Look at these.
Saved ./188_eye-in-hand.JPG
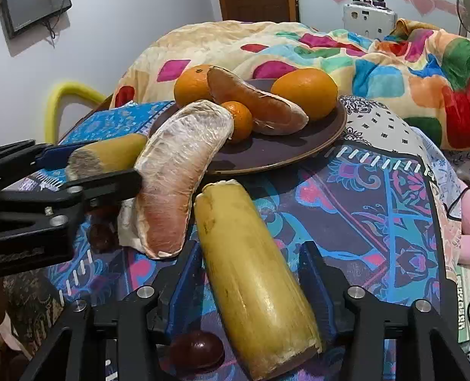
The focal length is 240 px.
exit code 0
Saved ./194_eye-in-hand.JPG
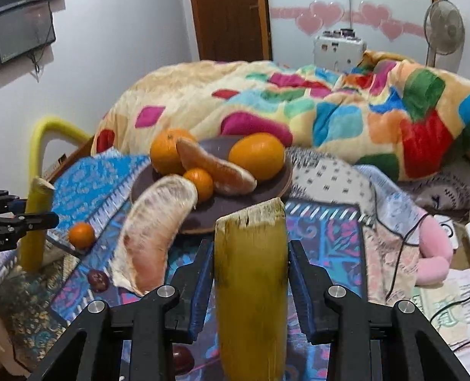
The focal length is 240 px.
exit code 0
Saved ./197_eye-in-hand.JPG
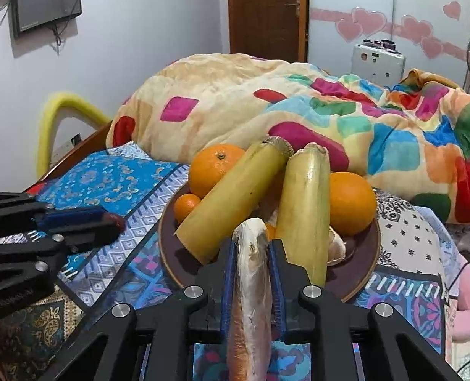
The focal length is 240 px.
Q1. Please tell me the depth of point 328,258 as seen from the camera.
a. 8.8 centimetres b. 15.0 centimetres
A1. b

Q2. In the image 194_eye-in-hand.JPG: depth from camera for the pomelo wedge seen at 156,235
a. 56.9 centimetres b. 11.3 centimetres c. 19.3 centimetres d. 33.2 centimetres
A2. c

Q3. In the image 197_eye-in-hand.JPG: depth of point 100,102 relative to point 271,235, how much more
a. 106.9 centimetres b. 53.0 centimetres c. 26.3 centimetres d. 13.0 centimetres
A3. a

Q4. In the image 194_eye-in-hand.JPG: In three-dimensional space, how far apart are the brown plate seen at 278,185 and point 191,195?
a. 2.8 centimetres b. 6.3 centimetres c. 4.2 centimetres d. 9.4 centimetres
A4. d

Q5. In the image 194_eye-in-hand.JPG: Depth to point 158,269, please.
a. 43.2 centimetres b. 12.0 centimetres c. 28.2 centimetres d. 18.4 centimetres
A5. d

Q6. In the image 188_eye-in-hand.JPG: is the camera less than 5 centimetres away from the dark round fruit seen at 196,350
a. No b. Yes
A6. a

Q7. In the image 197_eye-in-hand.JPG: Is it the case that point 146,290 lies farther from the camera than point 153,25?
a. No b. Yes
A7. a

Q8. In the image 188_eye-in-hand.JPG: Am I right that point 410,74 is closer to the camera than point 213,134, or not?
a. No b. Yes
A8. a

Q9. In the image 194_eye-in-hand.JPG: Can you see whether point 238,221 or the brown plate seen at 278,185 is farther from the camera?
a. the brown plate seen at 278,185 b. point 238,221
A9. a

